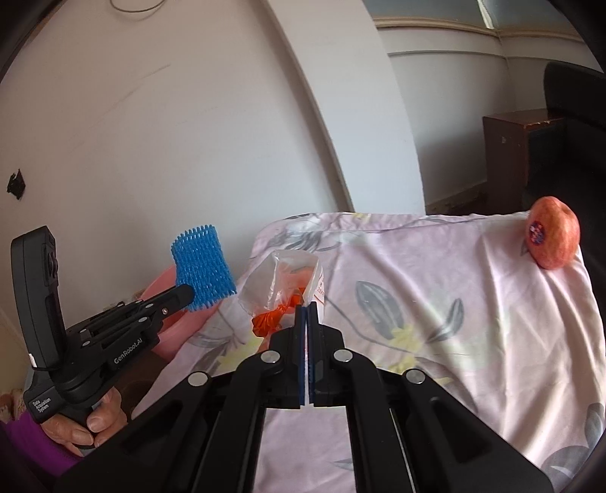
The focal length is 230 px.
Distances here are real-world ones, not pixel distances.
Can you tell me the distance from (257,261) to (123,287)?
984 millimetres

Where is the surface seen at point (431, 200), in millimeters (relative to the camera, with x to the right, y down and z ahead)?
(646, -251, 1046)

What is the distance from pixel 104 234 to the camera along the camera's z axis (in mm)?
748

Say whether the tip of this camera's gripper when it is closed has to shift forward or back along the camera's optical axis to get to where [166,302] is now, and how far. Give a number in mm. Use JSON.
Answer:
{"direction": "forward", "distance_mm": 35}

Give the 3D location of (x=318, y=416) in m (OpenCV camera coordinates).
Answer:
(0.012, 0.145, 0.166)

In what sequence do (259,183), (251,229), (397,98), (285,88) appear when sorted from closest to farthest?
1. (397,98)
2. (285,88)
3. (259,183)
4. (251,229)

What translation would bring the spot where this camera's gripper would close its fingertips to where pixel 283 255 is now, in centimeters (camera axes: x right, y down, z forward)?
(-1.5, -3.3, 2.1)

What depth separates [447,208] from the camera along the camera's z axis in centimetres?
104.4

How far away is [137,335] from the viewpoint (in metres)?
0.113

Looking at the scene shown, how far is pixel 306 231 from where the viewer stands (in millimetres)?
400

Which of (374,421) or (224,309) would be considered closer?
(374,421)

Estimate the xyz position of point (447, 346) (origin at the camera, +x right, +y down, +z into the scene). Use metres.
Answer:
(0.129, 0.087, 0.170)

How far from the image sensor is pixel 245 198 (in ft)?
2.602

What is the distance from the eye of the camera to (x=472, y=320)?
178mm

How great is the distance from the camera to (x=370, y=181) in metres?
0.704

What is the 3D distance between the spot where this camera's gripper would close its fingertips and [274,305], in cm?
2.1

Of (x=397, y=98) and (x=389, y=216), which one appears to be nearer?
(x=389, y=216)

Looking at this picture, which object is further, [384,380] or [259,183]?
[259,183]

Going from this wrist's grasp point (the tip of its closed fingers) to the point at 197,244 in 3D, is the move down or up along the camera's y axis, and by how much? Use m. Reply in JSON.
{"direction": "up", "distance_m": 0.043}

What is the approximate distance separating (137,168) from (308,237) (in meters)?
0.726

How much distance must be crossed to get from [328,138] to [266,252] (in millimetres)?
444

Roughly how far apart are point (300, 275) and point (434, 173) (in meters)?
1.109

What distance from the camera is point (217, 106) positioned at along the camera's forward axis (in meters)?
0.610

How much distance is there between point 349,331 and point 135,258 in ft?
3.267

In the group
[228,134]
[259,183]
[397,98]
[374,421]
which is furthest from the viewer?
[259,183]

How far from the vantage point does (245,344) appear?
26.3 cm

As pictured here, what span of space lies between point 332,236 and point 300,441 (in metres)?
0.286
